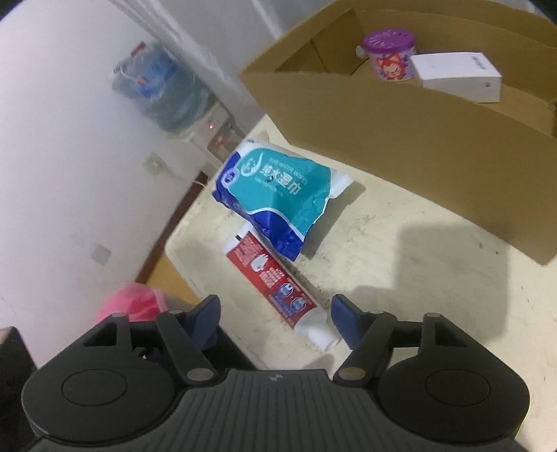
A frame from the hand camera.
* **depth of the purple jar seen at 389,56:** 22.1 cm
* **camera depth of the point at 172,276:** 122.4 cm
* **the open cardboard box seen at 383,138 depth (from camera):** 16.3 cm
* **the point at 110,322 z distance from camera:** 7.1 cm
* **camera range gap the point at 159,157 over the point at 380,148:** 95.8 cm
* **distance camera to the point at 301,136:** 24.8 cm
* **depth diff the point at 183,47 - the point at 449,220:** 41.4 cm
